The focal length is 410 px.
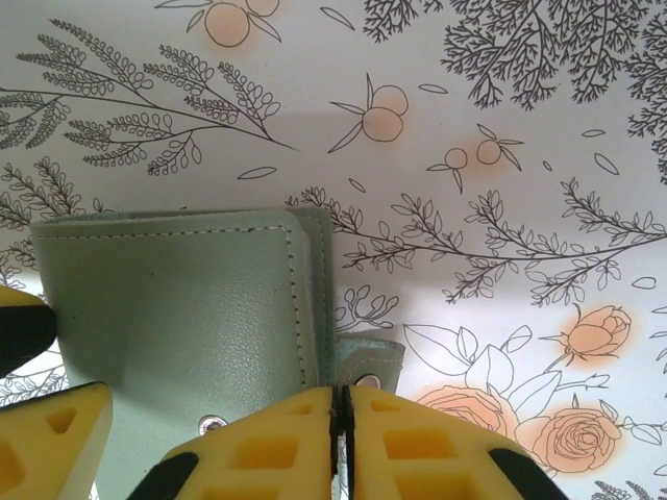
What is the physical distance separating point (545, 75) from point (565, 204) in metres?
0.036

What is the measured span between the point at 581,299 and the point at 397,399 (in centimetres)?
7.7

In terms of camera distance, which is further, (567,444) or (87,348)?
(567,444)

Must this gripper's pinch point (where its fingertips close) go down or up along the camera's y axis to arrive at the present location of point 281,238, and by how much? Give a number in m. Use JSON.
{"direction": "up", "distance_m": 0.038}

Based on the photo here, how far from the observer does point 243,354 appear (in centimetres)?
9.0

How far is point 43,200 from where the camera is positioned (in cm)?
11.8

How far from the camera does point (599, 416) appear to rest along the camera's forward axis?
0.437ft

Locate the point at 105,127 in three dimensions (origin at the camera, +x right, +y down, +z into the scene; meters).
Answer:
(-0.064, -0.034, 0.112)

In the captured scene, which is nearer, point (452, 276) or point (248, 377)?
point (248, 377)

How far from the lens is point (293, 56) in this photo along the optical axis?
0.107 meters

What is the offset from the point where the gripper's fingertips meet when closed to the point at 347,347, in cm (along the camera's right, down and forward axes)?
(0.2, -0.6, 2.8)

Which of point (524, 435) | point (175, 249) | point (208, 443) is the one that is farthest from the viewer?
point (524, 435)

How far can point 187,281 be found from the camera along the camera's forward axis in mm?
88

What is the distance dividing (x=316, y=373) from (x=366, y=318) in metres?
0.037

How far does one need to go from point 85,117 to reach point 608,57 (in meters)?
0.142

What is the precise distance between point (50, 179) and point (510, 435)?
6.48 inches

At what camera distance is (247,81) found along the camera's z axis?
0.109m

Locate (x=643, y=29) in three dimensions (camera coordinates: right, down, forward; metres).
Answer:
(0.079, -0.057, 0.104)

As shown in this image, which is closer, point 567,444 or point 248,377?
point 248,377

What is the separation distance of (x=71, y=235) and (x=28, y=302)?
2.0cm

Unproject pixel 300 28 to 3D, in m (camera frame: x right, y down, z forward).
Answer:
(-0.009, -0.057, 0.105)

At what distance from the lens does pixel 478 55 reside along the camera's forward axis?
0.348ft

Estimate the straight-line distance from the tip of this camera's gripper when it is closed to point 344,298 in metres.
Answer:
0.037

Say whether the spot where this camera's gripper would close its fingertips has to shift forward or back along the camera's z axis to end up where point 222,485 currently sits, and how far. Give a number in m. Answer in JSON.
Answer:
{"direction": "back", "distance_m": 0.037}

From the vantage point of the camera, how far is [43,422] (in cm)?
7.4

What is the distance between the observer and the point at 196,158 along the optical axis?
114 millimetres

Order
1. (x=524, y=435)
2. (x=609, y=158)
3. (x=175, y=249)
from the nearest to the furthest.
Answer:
(x=175, y=249) < (x=609, y=158) < (x=524, y=435)
